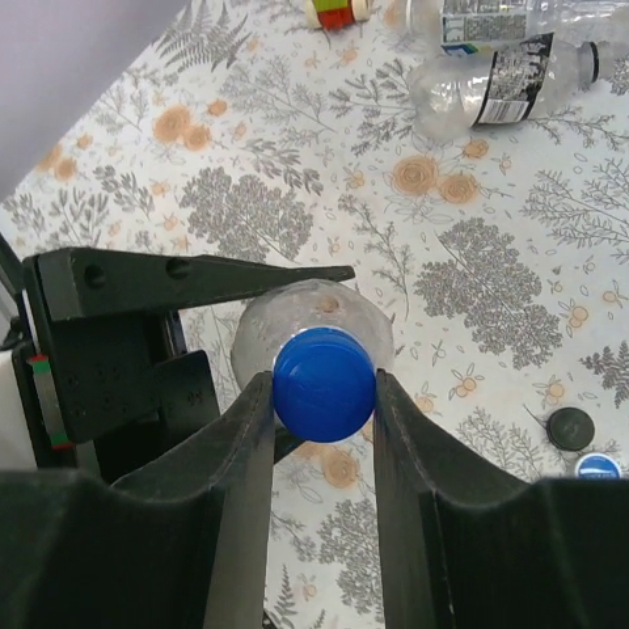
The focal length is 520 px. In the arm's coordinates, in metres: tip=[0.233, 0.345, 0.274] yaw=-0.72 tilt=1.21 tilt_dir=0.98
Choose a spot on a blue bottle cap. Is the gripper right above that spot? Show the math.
Blue bottle cap: at (324, 372)
Where the gripper would land: (327, 386)
Offset right in the picture ≈ 0.002 m
Offset up in the picture ≈ 0.002 m
Picture right, in the arm's axes = (cos(yaw), sin(yaw)) = (cos(-0.72), sin(-0.72)) = (0.752, -0.659)
Picture up, in the arm's axes = (-sin(yaw), cos(yaw)) = (0.659, 0.752)
Move = offset right * picture right + offset up * picture up = 0.002 * (0.752, -0.659) + 0.002 * (0.659, 0.752) = (0.003, 0.000) m
New position = tip + move = (0.233, 0.345) + (0.003, 0.000) = (0.236, 0.345) m
Distance to move = sqrt(0.003^2 + 0.000^2) = 0.003 m
Lined up (within 0.02 m)? 0.003 < 0.02, so yes
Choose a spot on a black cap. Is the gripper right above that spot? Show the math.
Black cap: at (571, 431)
Where the gripper would land: (327, 386)
Offset right in the picture ≈ 0.093 m
Offset up in the picture ≈ 0.010 m (measured in the arm's xy plane; from this camera angle, the point appears below the landing spot)
Picture right, in the arm's axes = (cos(yaw), sin(yaw)) = (cos(-0.72), sin(-0.72)) = (0.752, -0.659)
Picture up, in the arm's axes = (-sin(yaw), cos(yaw)) = (0.659, 0.752)
Move = offset right * picture right + offset up * picture up = 0.093 * (0.752, -0.659) + 0.010 * (0.659, 0.752) = (0.077, -0.054) m
New position = tip + move = (0.233, 0.345) + (0.077, -0.054) = (0.310, 0.291) m
Distance to move = sqrt(0.077^2 + (-0.054)^2) = 0.094 m
Lined up (within 0.02 m)? 0.094 >= 0.02, so no
